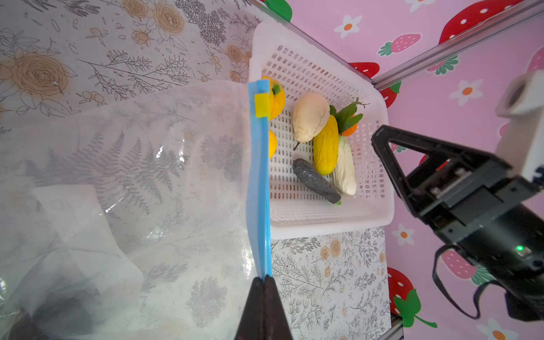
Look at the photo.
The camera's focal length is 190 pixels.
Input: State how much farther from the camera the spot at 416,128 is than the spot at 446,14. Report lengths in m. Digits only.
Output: 0.139
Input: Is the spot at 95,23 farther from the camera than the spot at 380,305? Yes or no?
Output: no
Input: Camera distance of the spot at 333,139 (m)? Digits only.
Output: 0.390
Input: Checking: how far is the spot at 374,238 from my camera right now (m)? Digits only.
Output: 0.548
